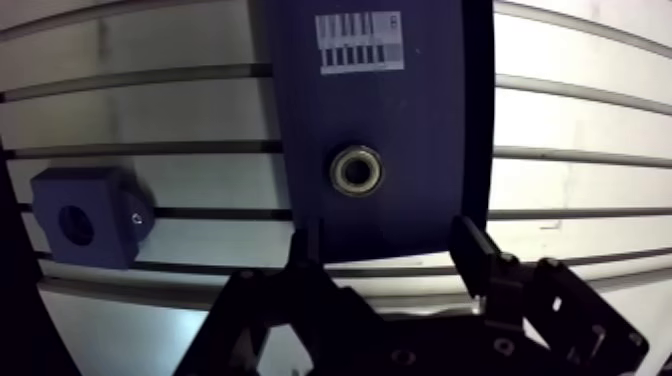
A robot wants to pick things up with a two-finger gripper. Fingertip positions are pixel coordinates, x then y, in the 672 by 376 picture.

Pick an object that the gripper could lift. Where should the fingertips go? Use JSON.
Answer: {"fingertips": [[323, 116], [382, 217]]}

